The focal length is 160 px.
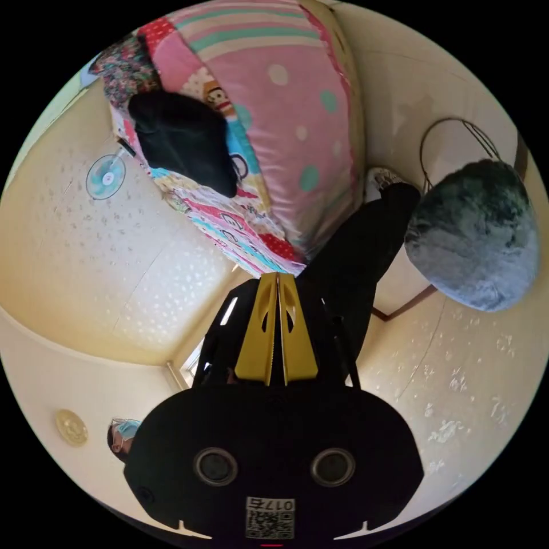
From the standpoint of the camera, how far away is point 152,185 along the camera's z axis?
3.542ft

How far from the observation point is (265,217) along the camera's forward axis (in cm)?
37.5

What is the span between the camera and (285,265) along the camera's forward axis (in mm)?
570

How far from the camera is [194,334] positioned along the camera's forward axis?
93.53 inches

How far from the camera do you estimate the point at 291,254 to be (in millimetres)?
451

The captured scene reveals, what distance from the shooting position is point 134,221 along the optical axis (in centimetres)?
111.7
